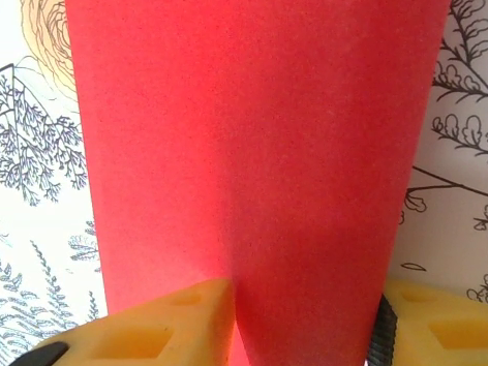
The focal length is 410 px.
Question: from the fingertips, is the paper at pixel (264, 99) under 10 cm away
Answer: Yes.

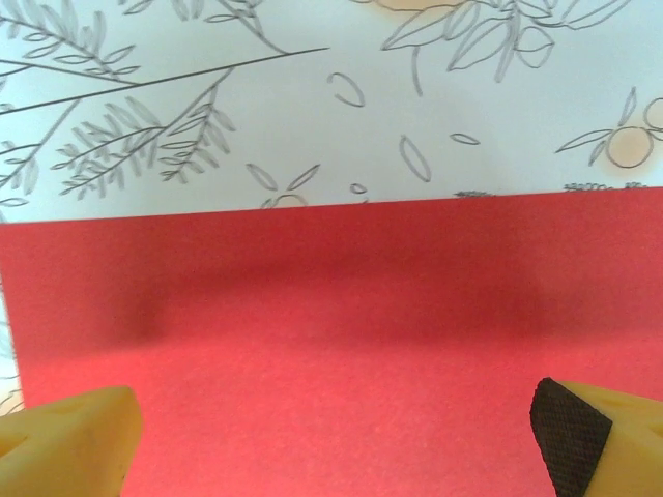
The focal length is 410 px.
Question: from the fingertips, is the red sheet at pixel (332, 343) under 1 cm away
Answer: No.

